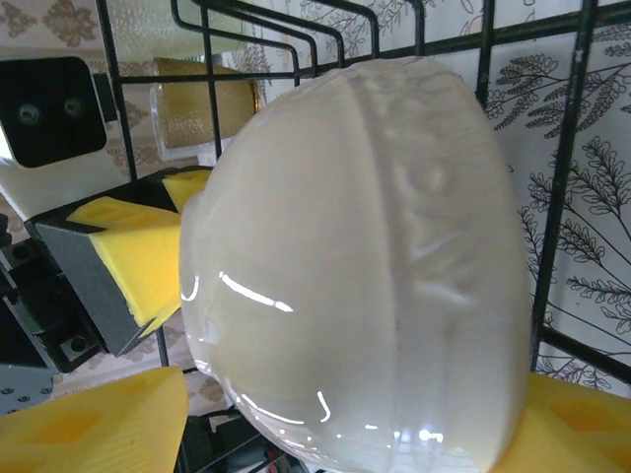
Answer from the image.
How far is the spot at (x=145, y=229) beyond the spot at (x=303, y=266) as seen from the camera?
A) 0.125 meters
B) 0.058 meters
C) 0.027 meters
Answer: B)
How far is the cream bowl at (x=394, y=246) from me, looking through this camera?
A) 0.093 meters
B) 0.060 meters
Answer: B)
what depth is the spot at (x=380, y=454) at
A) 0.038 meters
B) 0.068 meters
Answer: B)
